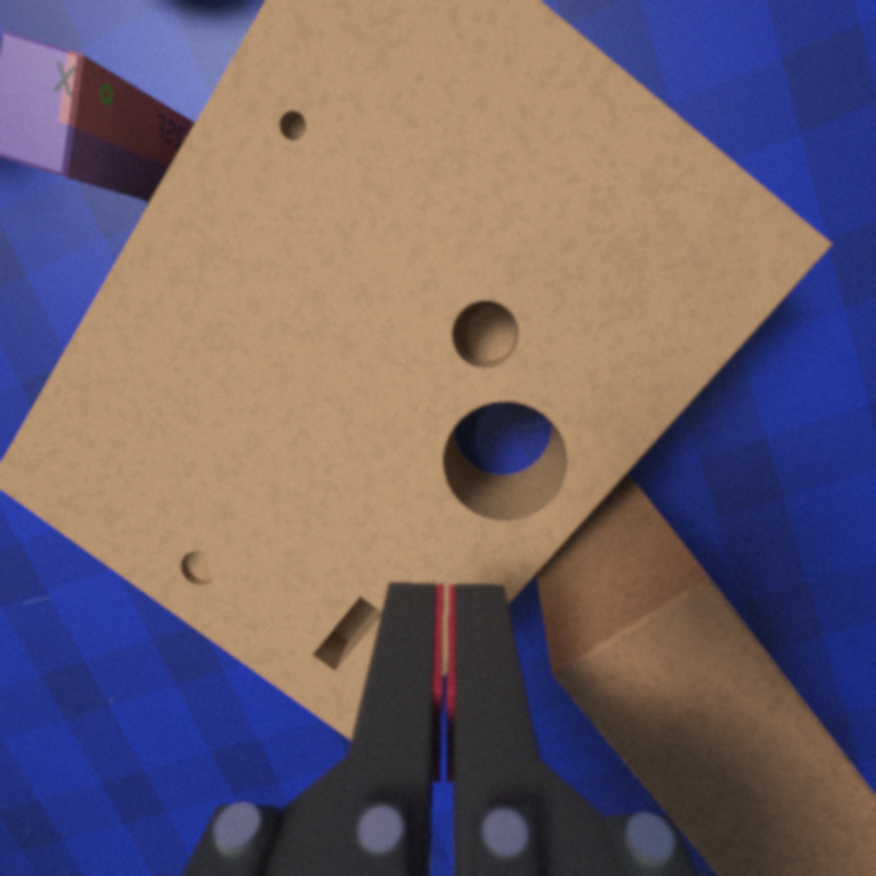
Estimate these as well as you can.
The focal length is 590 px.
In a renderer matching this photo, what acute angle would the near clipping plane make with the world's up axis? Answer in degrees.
76°
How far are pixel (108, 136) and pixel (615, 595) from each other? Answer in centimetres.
15 cm
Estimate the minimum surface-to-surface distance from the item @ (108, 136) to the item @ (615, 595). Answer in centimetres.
14 cm
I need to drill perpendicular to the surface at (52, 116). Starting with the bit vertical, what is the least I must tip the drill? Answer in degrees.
0°
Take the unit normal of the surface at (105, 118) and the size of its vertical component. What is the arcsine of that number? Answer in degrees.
0°
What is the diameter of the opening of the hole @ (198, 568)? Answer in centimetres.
1 cm
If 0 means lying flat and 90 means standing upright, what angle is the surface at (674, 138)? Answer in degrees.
0°
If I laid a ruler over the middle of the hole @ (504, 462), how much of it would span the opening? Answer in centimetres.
3 cm
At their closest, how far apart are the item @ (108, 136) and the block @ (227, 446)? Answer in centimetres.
1 cm
